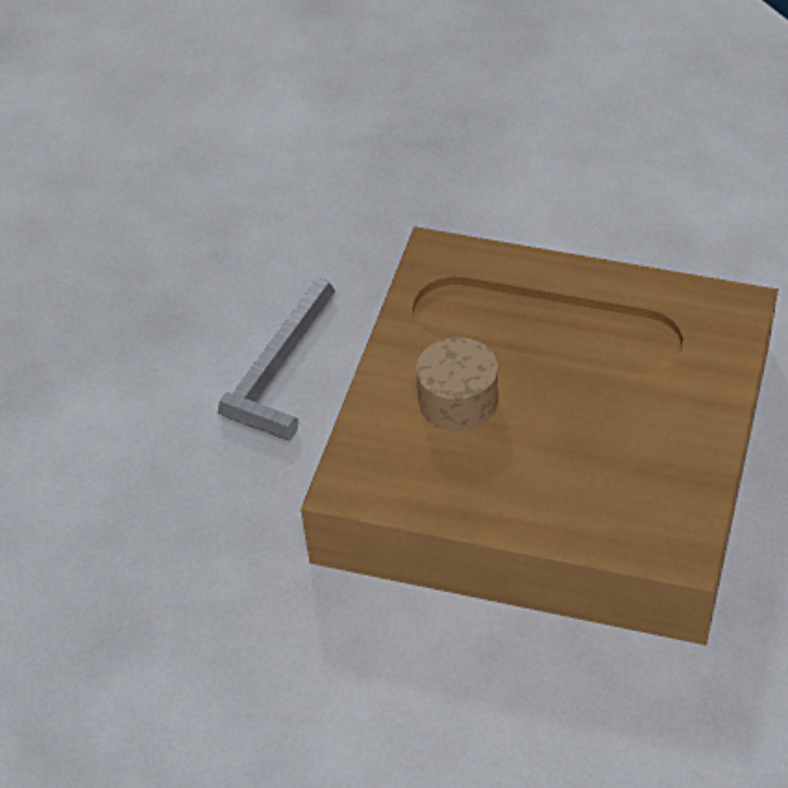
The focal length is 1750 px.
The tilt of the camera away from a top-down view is 40°.
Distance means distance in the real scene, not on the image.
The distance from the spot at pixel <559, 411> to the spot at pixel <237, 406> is 4 in.
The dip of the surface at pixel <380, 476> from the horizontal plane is 0°.
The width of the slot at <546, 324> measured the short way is 1 in.
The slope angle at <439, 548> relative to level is 90°.
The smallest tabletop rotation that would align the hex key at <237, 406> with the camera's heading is 31°.
